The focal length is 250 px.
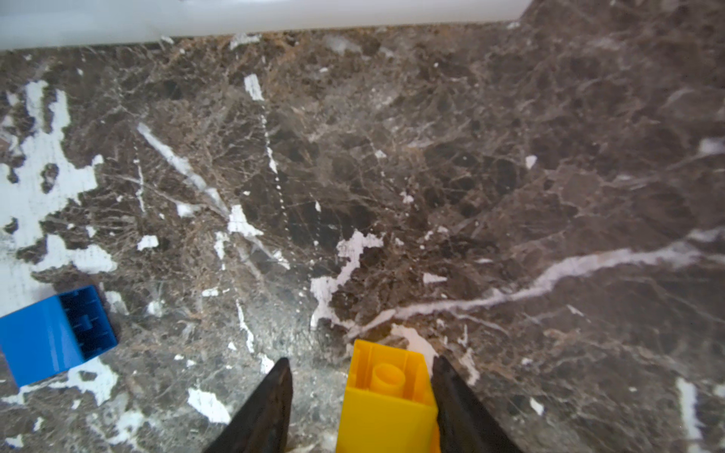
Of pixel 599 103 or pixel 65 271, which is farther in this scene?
pixel 65 271

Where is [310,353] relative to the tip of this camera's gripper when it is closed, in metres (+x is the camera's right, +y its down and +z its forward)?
(-0.022, 0.006, 0.026)

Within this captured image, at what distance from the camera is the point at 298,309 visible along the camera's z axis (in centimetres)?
11.9

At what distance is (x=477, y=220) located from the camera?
109 millimetres

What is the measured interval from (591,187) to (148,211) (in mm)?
196

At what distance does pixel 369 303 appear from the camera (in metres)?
0.116

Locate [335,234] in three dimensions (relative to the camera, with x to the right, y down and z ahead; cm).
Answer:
(-1.1, 0.3, 11.5)

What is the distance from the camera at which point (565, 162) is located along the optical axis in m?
0.104

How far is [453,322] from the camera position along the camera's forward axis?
0.372 ft

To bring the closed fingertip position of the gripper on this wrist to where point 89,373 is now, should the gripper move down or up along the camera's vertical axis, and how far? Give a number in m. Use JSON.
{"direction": "down", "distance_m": 0.021}

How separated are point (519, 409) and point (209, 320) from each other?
14.9 centimetres

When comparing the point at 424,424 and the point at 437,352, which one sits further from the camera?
the point at 437,352

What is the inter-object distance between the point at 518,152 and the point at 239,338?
0.485ft

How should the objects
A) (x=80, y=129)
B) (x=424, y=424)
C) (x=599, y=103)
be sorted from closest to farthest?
(x=424, y=424) → (x=599, y=103) → (x=80, y=129)

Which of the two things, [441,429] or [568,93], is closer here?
[441,429]

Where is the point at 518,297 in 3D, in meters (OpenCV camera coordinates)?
(0.068, 0.029, 0.110)

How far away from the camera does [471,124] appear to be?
106mm

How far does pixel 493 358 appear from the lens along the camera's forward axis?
0.371 ft

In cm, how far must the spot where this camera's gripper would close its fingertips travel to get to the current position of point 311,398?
4.5

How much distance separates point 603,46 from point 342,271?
0.134 metres

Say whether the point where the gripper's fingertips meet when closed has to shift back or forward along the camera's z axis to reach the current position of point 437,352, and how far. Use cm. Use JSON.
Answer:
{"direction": "forward", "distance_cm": 2.1}

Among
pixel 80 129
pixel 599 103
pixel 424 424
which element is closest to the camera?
pixel 424 424

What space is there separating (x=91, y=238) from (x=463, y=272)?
0.179 m

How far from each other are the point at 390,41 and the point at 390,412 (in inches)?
5.07

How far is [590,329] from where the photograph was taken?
4.27 inches

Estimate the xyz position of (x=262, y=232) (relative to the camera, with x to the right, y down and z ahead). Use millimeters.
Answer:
(-45, 3, 118)

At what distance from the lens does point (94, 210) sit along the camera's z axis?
124 millimetres
